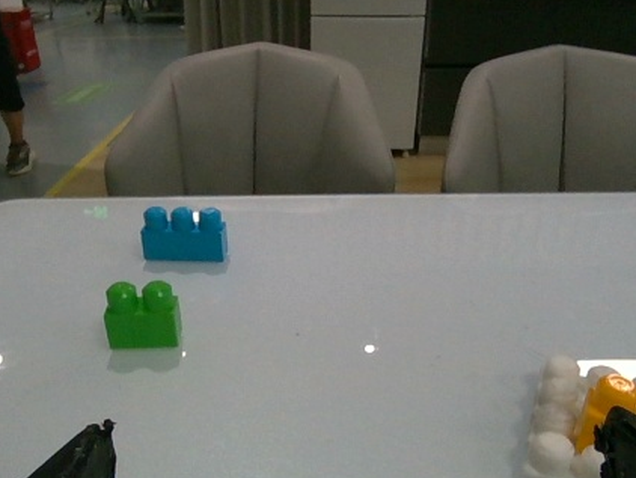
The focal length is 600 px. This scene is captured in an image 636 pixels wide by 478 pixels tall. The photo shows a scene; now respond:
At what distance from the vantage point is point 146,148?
3.245 feet

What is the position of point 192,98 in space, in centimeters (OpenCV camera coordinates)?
(-21.3, -23.6, 102.7)

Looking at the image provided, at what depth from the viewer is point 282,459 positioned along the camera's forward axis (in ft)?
1.41

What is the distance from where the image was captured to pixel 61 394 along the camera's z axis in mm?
490

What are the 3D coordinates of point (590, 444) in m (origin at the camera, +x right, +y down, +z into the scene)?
(0.186, 0.141, 0.410)

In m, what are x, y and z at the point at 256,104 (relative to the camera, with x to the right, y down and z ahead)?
(-0.106, -0.229, 1.050)

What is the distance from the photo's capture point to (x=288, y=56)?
1.05 m

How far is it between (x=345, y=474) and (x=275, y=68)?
0.78 metres

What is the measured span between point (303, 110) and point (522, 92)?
37.5cm

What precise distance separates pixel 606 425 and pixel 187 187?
992 millimetres

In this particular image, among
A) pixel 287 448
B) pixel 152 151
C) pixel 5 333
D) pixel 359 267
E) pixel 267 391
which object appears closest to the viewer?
pixel 287 448

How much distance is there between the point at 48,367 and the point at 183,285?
17.7cm

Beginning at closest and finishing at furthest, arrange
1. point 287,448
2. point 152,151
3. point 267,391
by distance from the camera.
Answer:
point 287,448
point 267,391
point 152,151

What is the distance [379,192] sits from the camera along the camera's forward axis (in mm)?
977

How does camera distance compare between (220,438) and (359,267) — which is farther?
(359,267)

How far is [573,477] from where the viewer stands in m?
0.41

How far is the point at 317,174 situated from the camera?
1037mm

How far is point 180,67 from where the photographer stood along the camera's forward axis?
1032 millimetres

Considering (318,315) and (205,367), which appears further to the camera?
(318,315)

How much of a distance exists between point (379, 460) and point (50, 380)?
0.958ft

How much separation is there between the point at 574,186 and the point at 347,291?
2.014ft

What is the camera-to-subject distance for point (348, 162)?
99.4 cm

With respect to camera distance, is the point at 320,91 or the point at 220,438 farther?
the point at 320,91
